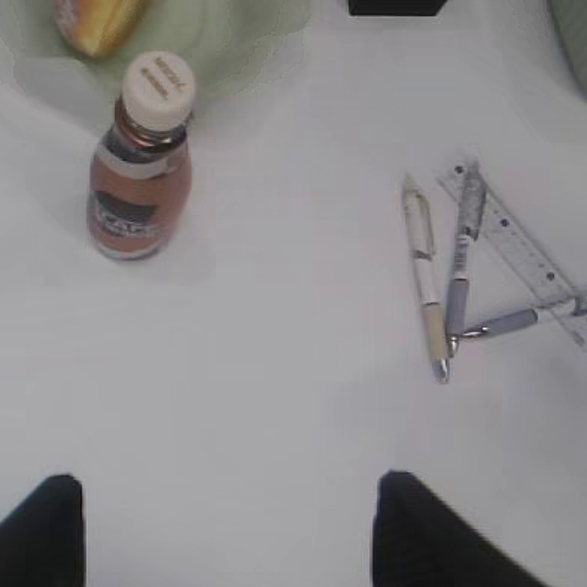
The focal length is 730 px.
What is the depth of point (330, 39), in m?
0.543
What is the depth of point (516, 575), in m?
0.087
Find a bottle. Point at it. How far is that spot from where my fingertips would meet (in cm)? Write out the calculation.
Where the fingertips would meet: pixel (232, 525), depth ≈ 12.0 cm
Bottle: pixel (142, 172), depth ≈ 36.9 cm
Ahead = object depth - fingertip depth = 36.9 - 12.0 = 24.9 cm
Right of the fingertips ≈ -4.1 cm
Down from the fingertips ≈ -11.3 cm
Total distance = sqrt(ahead^2 + right^2 + down^2) = sqrt(24.9^2 + (-4.1)^2 + (-11.3)^2) = 27.6 cm
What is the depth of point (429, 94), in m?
0.547
